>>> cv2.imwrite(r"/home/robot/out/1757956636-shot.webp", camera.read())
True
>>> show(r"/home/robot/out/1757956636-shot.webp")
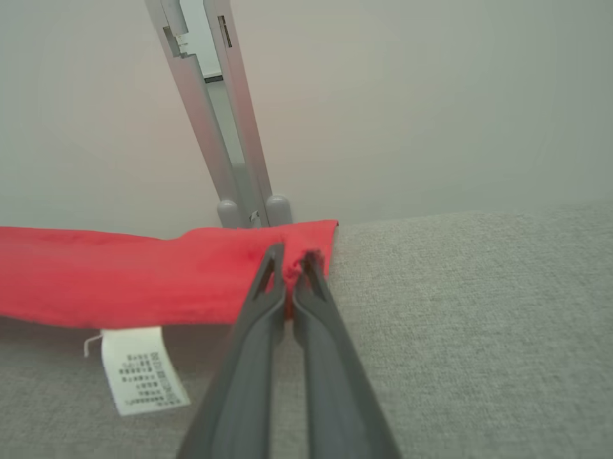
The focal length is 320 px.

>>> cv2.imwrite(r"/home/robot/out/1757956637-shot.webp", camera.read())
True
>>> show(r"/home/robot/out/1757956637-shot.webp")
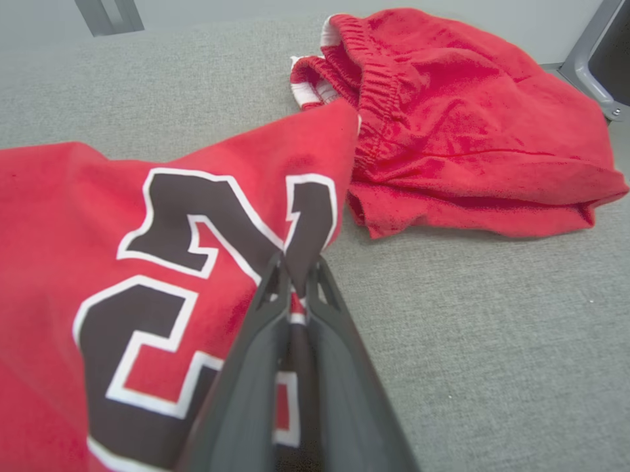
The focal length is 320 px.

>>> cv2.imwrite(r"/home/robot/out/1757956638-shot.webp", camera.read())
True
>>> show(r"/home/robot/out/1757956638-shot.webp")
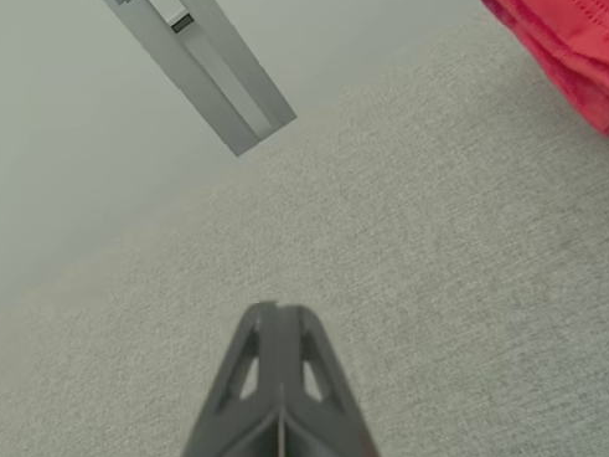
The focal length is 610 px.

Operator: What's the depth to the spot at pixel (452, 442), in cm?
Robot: 19.1
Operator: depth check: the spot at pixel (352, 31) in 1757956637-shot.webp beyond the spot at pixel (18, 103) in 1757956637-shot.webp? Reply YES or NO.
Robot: NO
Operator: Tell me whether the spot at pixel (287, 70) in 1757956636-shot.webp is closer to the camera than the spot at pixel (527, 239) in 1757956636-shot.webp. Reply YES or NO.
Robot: NO
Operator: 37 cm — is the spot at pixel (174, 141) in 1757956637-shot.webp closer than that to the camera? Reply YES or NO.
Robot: YES
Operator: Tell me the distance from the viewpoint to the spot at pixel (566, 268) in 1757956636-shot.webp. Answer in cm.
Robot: 18.9
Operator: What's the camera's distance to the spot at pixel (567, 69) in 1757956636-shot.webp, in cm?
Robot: 43.5
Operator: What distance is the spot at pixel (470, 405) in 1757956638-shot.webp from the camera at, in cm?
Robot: 19.7
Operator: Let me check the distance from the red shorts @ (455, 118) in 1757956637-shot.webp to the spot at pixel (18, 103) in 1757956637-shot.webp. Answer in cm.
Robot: 30.8
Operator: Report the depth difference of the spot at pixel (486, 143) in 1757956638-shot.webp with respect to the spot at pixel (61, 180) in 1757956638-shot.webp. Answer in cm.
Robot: -50.8
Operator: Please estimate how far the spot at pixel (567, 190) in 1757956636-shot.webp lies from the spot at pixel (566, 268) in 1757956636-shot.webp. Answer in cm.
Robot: 46.5
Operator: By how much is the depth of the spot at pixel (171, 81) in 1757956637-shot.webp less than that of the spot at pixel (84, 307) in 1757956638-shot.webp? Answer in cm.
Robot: 17.3
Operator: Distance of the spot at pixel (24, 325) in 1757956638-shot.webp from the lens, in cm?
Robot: 46.1
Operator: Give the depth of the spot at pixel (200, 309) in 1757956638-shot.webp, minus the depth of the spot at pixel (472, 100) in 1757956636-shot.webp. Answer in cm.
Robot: -13.4
